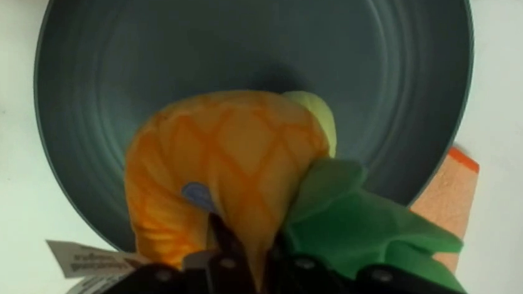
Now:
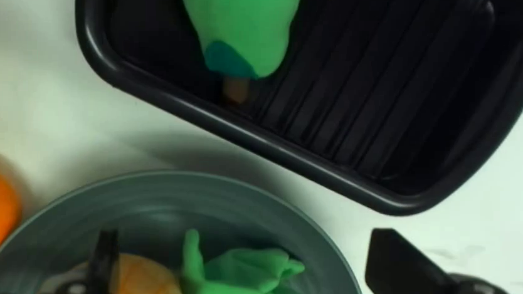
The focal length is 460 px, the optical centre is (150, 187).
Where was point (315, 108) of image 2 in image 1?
out of view
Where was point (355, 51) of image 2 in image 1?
out of view
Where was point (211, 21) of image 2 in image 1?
out of view
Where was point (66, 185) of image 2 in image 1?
out of view
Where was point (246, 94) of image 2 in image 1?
out of view
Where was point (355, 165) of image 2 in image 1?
out of view
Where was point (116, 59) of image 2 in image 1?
out of view
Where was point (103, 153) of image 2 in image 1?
out of view
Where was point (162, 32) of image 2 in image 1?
out of view
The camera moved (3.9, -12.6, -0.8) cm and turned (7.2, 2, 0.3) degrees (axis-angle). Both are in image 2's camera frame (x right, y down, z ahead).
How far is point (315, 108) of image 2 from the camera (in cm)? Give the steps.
Match in image 1: out of view, so can't triangulate
Estimated depth ≈ 27.9 cm
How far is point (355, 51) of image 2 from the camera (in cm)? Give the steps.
Match in image 1: out of view, so can't triangulate
Estimated depth ≈ 27.1 cm
